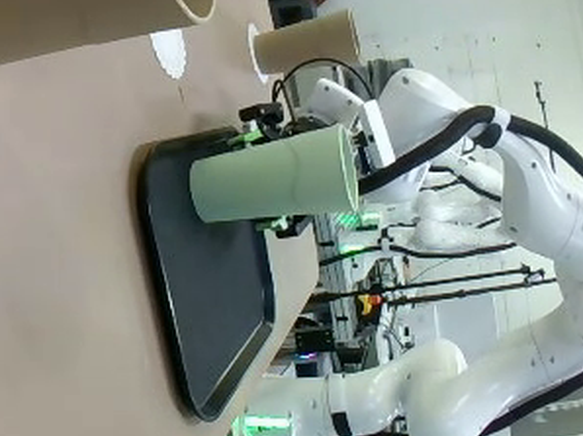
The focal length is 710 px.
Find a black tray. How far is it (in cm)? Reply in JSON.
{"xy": [210, 268], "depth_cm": 73.1}
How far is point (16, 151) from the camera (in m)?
0.43
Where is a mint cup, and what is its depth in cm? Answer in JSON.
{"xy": [300, 174], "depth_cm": 66.0}
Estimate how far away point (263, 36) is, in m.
1.06
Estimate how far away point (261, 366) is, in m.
0.86
